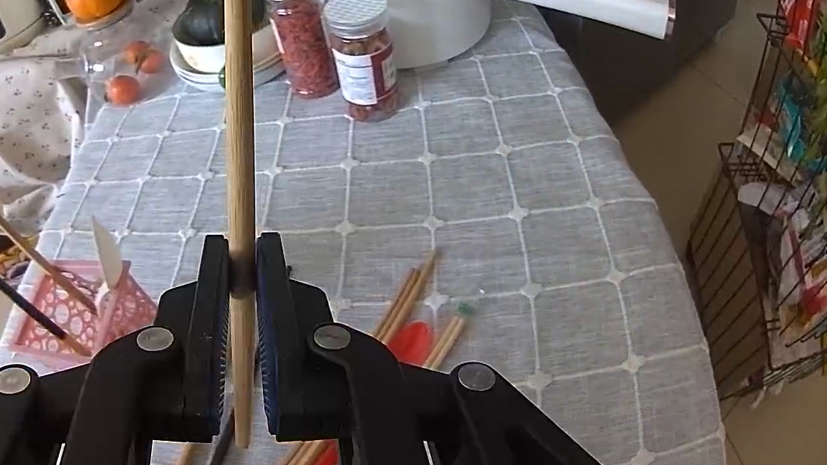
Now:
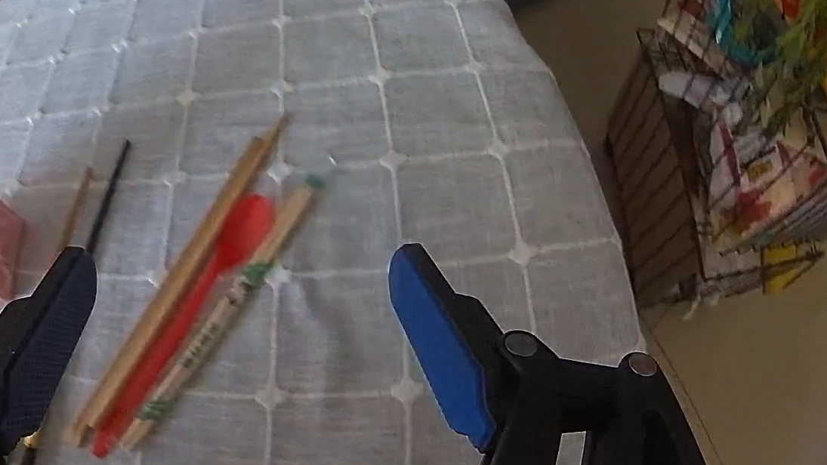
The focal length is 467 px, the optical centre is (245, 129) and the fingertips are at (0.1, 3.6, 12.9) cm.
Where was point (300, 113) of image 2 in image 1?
[450, 248]
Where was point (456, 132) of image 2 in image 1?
[581, 262]
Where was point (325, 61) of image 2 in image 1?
[469, 199]
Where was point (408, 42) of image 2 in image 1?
[539, 180]
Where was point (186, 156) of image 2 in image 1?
[348, 284]
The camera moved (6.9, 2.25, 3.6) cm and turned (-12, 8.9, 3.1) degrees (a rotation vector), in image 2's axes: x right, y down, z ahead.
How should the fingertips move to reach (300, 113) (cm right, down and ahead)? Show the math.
Same point in image 1: (450, 248)
Lens distortion: too large to triangulate
Estimated depth ~ 31.9 cm
Right of the camera = (x - centre x) * depth / focal length = (300 - 245) * 31.9 / 467 = 3.8 cm
Down from the camera = (y - centre y) * depth / focal length = (113 - 129) * 31.9 / 467 = -1.1 cm
Offset = (right, down, depth) - fingertips = (3.8, -1.1, 31.9) - (0.1, 3.6, 12.9) = (3.7, -4.7, 19.0) cm
Would closing now pinch that exact spot? no
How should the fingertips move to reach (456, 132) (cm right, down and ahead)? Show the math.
Same point in image 1: (581, 262)
Lens distortion: too large to triangulate
Estimated depth ~ 27.9 cm
Right of the camera ~ 13.6 cm
Down from the camera ~ 0.2 cm
Offset = (right, down, depth) - fingertips = (13.6, 0.2, 27.9) - (0.1, 3.6, 12.9) = (13.5, -3.4, 15.0) cm
Would closing now pinch that exact spot? no
